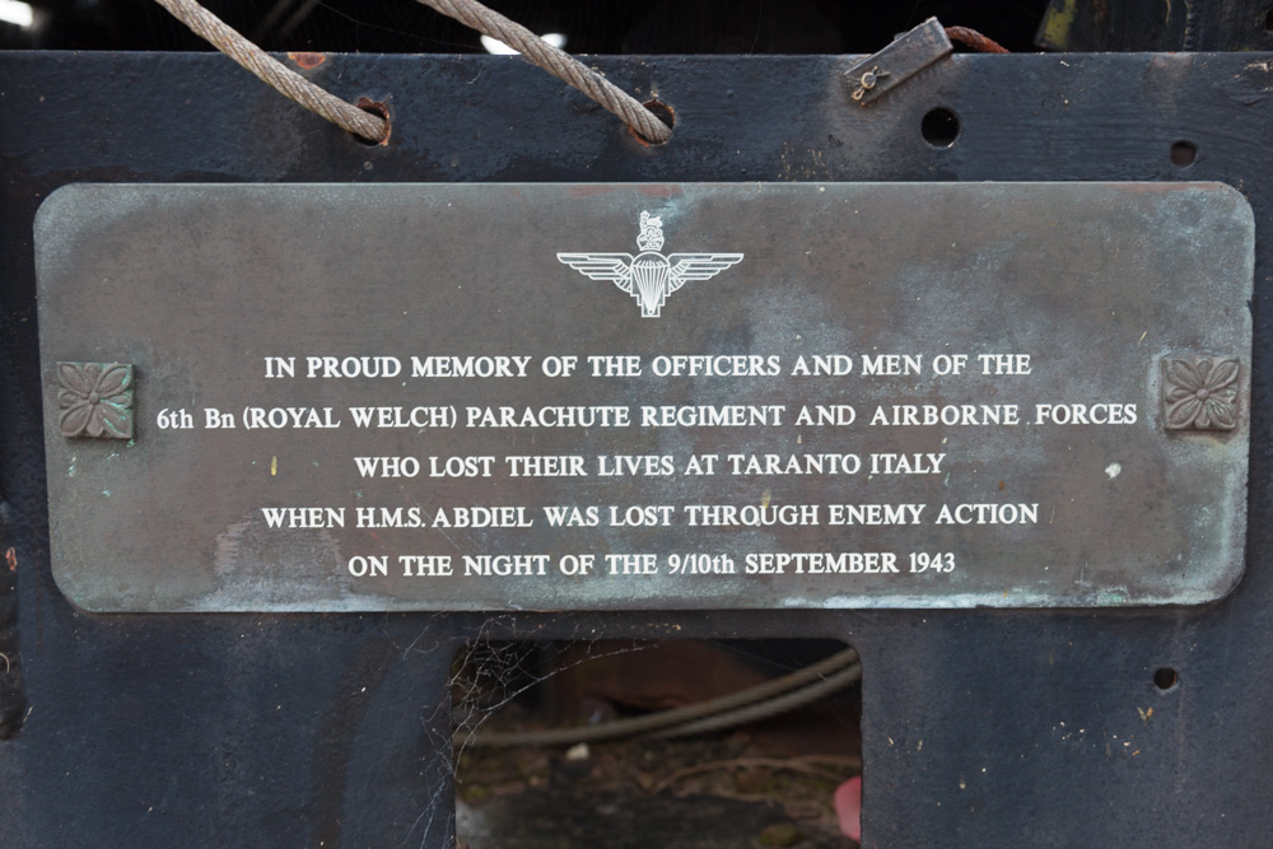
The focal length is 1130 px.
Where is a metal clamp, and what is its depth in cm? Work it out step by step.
Pixel: (899, 61)
Endpoints: (852, 91), (945, 32)
Span in the image = √((945 - 852)² + (91 - 32)²) = 110 px
Physical span ≈ 5.5 cm
Distance from the camera = focal length · physical span / span in the image = 1130 · 5.5 / 110 = 56.5 cm
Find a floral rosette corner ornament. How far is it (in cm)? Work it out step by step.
Pixel: (96, 400)
Endpoints: (65, 363), (126, 438)
Span in the image = √((126 - 65)² + (438 - 363)²) = 97 px
Physical span ≈ 4.8 cm
Distance from the camera = focal length · physical span / span in the image = 1130 · 4.8 / 97 = 55.9 cm
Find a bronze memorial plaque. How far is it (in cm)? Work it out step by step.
Pixel: (649, 397)
Endpoints: (43, 397), (1246, 388)
Span in the image = √((1246 - 43)² + (397 - 388)²) = 1203 px
Physical span ≈ 59.8 cm
Distance from the camera = focal length · physical span / span in the image = 1130 · 59.8 / 1203 = 56.2 cm
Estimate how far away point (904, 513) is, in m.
0.569
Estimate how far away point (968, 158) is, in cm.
57.0
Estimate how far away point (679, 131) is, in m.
0.572
